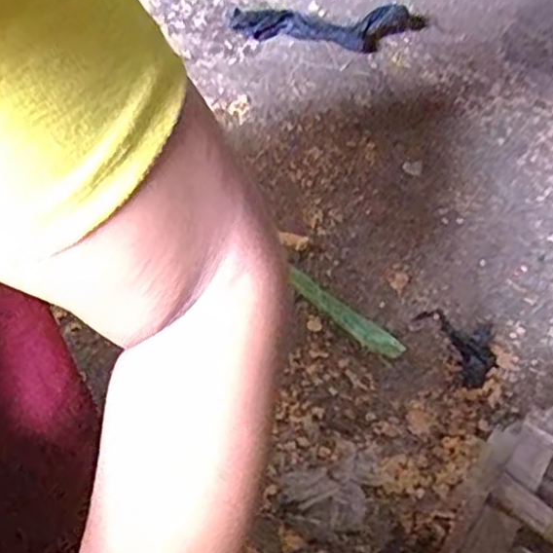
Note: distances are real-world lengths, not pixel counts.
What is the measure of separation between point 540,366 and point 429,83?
0.550 metres

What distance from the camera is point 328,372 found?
2.360ft

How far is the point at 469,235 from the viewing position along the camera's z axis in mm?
889

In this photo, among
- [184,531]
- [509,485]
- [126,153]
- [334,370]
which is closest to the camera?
[126,153]

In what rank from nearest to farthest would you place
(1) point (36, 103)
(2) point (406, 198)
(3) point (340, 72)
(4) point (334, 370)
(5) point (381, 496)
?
1. (1) point (36, 103)
2. (5) point (381, 496)
3. (4) point (334, 370)
4. (2) point (406, 198)
5. (3) point (340, 72)

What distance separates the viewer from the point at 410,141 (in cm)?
103.4

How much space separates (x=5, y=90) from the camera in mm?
184

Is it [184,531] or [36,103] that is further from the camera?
[184,531]

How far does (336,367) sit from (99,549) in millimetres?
470

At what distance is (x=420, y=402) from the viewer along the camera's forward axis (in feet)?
2.368

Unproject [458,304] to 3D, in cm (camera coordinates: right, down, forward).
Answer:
(20.8, 3.2, 81.4)

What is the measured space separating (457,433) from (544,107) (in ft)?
2.016

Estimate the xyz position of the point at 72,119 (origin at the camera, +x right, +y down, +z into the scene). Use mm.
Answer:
(-58, -45, 201)

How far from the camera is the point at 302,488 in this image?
634 millimetres

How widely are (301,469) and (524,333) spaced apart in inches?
12.32

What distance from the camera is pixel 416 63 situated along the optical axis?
1154 millimetres

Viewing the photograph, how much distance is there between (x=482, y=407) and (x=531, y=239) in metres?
0.275

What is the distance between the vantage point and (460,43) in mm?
1231

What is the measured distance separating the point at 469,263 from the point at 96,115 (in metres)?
0.707

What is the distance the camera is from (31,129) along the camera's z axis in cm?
19.3

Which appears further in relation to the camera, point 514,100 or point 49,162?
point 514,100

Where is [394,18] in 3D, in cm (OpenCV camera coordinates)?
(18.9, -41.2, 113.1)

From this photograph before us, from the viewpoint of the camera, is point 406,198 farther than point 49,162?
Yes
